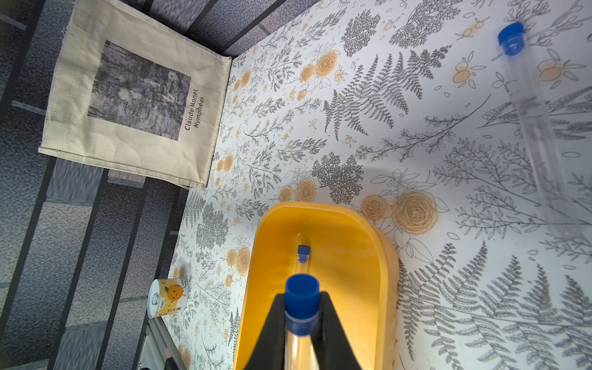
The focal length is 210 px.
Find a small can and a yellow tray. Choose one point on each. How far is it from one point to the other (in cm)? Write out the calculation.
Small can: at (167, 296), depth ~ 45.5 cm
Yellow tray: at (354, 265), depth ~ 22.9 cm
Offset in the image plane ~ 37.9 cm
Depth offset = 45.5 - 22.9 = 22.6 cm
Total distance = sqrt(offset in the image plane**2 + depth offset**2) = sqrt(37.9**2 + 22.6**2) = 44.1 cm
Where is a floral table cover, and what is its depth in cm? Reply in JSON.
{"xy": [371, 118], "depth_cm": 25.6}
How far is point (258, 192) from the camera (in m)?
0.382
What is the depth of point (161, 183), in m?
0.632
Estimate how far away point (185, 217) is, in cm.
59.3
